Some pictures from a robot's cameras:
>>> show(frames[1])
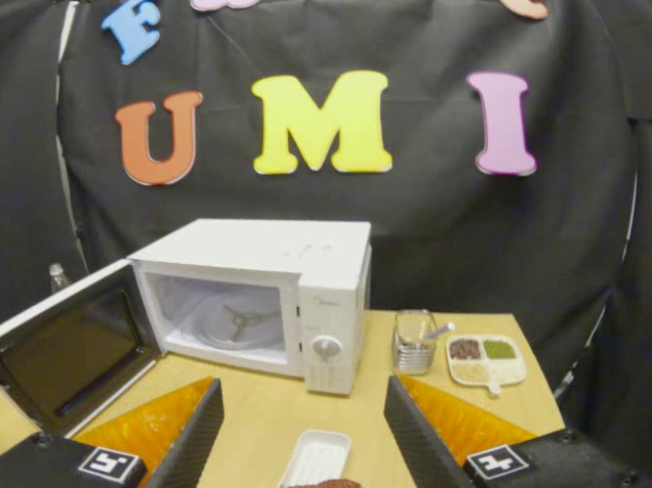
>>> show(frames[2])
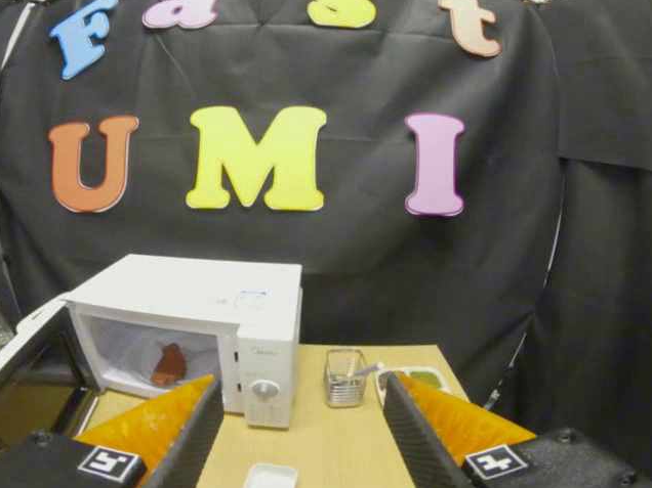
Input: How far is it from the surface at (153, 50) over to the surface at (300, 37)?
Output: 43.2 cm
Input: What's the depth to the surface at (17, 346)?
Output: 30.5 cm
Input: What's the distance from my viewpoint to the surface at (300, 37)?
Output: 75.7 cm
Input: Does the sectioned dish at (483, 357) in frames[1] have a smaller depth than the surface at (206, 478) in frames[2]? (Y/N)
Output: N
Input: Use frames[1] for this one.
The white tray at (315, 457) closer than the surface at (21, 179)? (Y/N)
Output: Y
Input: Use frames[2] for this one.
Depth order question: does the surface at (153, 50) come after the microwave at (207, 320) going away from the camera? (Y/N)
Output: Y
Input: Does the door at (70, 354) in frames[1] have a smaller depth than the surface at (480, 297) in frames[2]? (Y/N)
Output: Y
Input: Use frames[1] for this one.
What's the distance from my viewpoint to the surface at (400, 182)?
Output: 81.8 cm
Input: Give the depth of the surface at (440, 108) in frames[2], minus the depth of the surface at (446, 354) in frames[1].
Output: 22.0 cm
